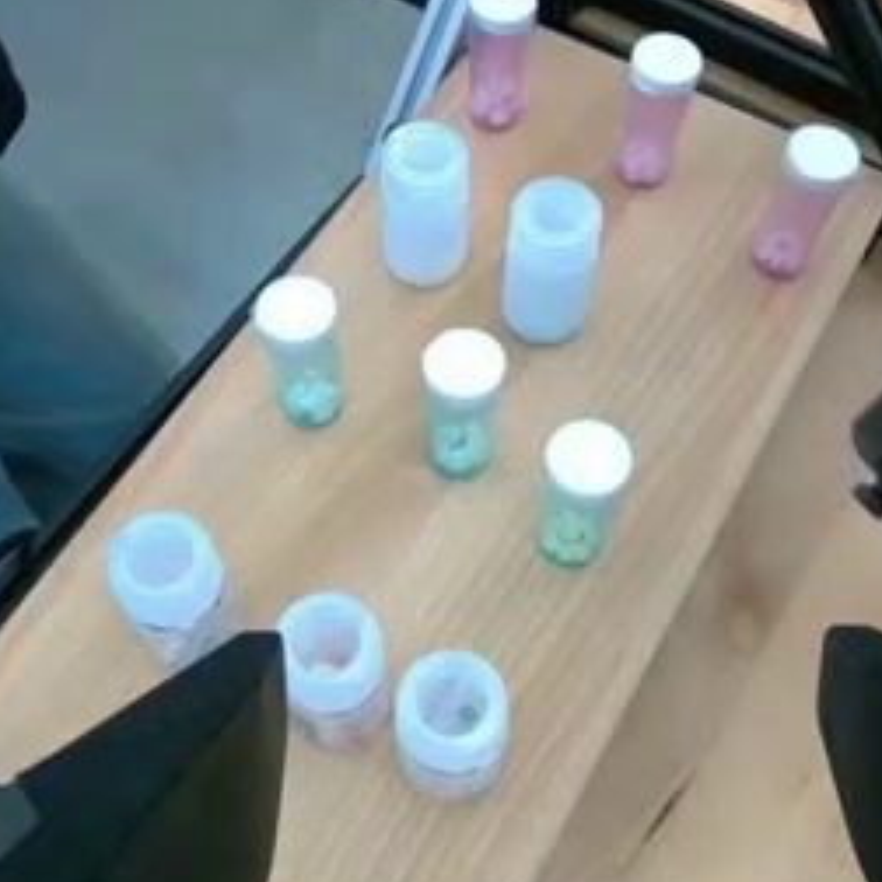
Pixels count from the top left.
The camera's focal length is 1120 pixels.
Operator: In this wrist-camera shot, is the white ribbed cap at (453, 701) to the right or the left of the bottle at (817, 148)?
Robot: left
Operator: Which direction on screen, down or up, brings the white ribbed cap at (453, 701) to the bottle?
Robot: up
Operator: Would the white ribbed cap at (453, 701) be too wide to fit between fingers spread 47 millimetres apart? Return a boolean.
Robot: False
